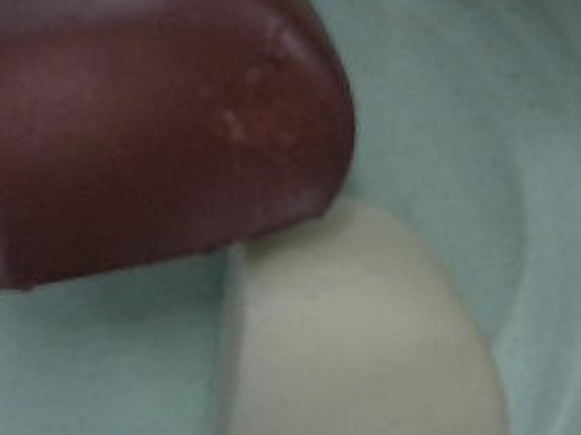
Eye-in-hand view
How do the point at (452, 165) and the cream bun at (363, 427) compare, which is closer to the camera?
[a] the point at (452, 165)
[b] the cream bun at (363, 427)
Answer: [b] the cream bun at (363, 427)
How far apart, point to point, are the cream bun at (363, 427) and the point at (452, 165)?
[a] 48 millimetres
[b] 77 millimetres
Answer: [a] 48 millimetres
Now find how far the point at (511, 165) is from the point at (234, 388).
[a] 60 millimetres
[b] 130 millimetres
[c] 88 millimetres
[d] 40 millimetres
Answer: [a] 60 millimetres
